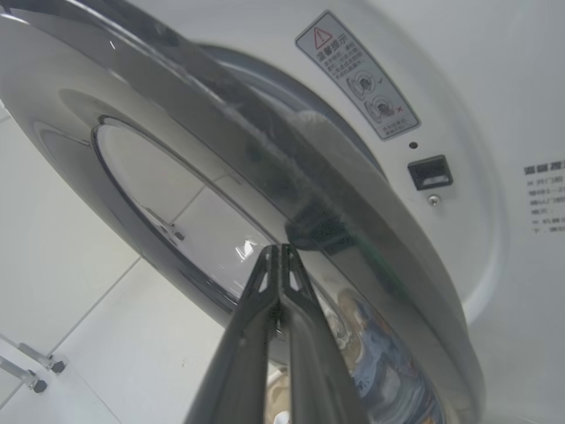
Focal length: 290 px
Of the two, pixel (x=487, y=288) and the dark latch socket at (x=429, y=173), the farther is pixel (x=487, y=288).
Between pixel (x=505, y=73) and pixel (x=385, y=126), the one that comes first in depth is pixel (x=505, y=73).
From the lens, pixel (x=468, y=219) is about 18.2 cm away.
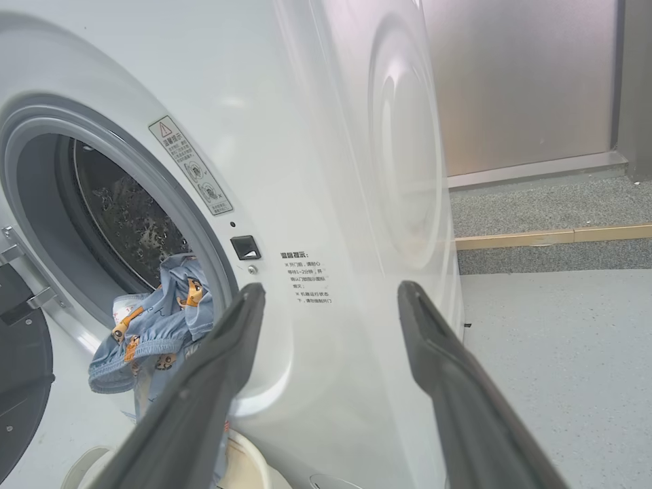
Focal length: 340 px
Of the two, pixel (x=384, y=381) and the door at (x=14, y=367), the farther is the door at (x=14, y=367).
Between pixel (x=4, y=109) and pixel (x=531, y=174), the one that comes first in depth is pixel (x=4, y=109).
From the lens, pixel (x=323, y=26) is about 21.0 cm away.
